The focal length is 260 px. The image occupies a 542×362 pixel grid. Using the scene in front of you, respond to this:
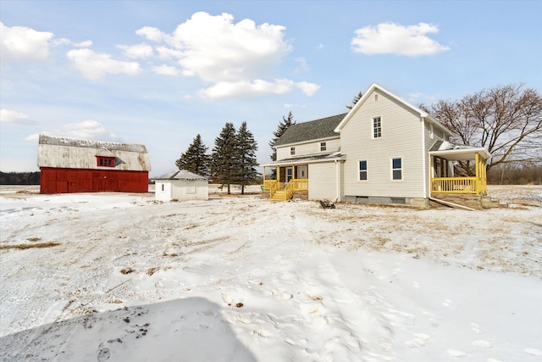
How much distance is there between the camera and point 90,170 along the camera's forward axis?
3341cm

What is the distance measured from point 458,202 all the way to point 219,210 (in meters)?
14.7

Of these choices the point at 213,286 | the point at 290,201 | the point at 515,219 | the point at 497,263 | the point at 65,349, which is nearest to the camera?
the point at 65,349

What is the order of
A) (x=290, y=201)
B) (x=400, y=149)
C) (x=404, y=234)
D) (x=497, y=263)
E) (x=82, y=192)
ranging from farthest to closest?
1. (x=82, y=192)
2. (x=290, y=201)
3. (x=400, y=149)
4. (x=404, y=234)
5. (x=497, y=263)

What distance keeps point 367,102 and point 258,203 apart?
1125cm

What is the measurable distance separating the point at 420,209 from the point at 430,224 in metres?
5.79

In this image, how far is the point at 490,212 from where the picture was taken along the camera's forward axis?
14289mm

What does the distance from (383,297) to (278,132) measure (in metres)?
45.5

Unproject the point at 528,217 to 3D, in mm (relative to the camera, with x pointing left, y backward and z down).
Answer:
(-12158, -12445, 1723)

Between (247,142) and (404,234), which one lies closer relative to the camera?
(404,234)

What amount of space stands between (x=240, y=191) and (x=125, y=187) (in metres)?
17.7

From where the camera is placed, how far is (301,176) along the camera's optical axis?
2569 centimetres

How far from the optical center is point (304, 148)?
26.2 meters

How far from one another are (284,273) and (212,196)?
28.3m

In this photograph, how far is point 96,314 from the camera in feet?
12.5

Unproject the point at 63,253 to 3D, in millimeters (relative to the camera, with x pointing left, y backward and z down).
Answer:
(5590, -7074, 1935)

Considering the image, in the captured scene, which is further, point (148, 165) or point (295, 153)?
point (148, 165)

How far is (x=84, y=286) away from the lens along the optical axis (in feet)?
15.9

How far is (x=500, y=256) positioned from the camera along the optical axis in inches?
260

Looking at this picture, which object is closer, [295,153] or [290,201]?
[290,201]

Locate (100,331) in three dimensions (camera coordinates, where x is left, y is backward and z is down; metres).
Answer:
(2.17, -3.35, 1.92)

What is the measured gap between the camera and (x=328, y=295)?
4512 millimetres

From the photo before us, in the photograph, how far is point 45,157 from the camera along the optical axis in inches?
1241
